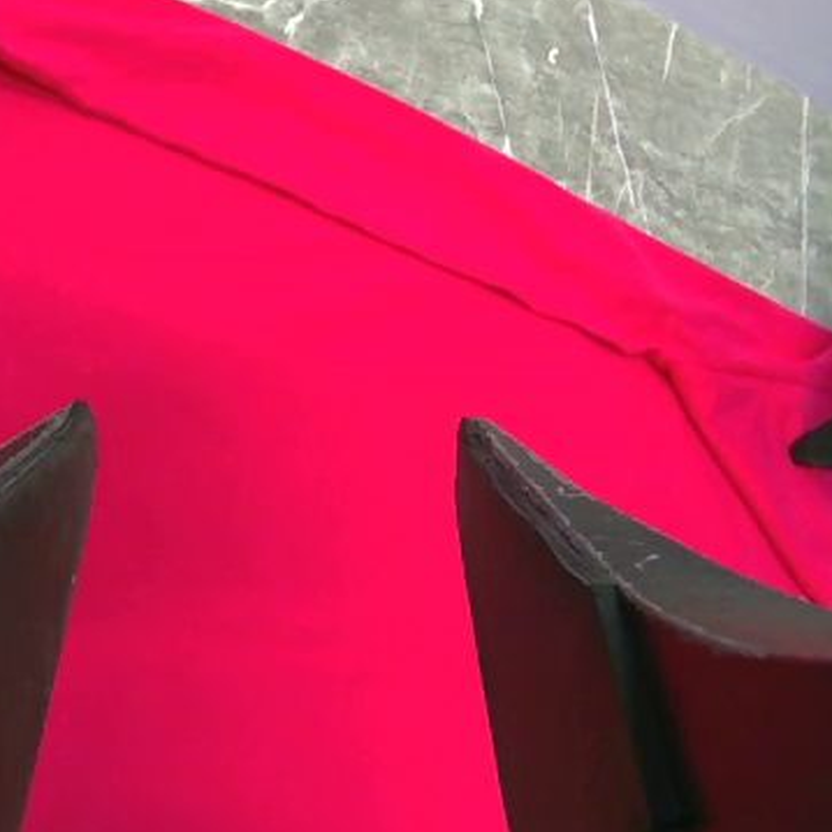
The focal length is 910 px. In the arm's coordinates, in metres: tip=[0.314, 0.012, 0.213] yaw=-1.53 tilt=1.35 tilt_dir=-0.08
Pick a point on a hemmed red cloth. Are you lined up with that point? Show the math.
Hemmed red cloth: pixel (105, 198)
Spot straight below the gripper: (13, 590)
Error right in the picture ≈ 0.011 m
Error up in the picture ≈ 0.158 m
Picture right, in the arm's axes = (cos(yaw), sin(yaw)) = (cos(-1.53), sin(-1.53)) = (0.041, -0.999)
Picture up, in the arm's axes = (-sin(yaw), cos(yaw)) = (0.999, 0.041)
Move = error right × picture right + error up × picture up = 0.011 × (0.041, -0.999) + 0.158 × (0.999, 0.041) = (0.158, -0.005) m
New position = tip + move = (0.314, 0.012) + (0.158, -0.005) = (0.472, 0.007) m
Length of the move = √(0.158² + (-0.005)²) = 0.158 m
Lined up (within 0.02 m)? 0.158 ≥ 0.02, so no
